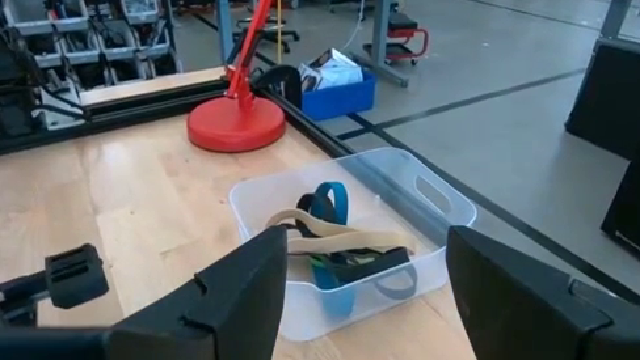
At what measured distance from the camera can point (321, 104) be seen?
2446 mm

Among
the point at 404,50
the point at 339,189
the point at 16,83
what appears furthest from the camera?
the point at 404,50

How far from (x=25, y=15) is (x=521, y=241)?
7.599 feet

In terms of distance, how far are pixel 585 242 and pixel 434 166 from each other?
0.724m

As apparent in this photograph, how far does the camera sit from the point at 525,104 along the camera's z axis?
8.906 ft

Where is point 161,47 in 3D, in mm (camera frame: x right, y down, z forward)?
(-812, -682, 2160)

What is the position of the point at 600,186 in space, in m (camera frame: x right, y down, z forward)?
(1.317, 0.030, 1.964)

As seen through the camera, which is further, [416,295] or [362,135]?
[362,135]

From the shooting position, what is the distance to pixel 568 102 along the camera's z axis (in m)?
2.739

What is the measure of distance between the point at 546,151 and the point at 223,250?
2.233 metres

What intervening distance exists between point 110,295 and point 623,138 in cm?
252.0

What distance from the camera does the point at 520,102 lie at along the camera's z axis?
273.3cm

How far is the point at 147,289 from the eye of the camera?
39.4 centimetres

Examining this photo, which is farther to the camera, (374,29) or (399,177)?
(374,29)

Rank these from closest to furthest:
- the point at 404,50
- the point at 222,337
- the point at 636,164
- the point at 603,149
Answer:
the point at 222,337 → the point at 636,164 → the point at 603,149 → the point at 404,50

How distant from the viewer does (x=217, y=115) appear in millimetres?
634

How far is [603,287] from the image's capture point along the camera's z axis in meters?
1.462

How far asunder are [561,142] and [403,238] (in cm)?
231.4

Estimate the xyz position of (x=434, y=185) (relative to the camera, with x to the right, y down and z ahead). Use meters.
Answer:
(0.114, 0.005, 0.421)

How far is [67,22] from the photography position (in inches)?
74.59

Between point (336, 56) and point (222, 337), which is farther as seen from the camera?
point (336, 56)

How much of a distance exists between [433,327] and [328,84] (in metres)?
2.169

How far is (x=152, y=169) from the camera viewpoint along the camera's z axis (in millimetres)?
562
